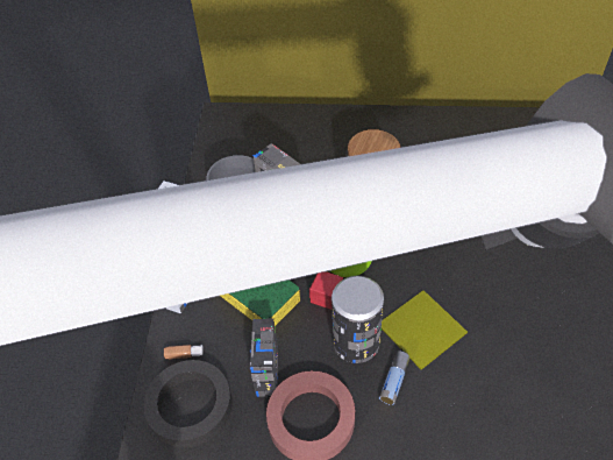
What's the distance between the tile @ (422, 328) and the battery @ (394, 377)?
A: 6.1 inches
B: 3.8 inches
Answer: B
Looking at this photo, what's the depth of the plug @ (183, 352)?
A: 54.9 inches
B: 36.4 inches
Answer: B
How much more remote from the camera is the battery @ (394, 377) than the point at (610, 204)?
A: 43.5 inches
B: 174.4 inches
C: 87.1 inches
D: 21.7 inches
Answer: D
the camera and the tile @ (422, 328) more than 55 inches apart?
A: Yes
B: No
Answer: B
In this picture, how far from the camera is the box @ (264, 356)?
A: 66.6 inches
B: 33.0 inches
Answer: B
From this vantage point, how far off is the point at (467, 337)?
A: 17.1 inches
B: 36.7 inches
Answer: B
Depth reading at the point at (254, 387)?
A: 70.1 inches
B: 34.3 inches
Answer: B
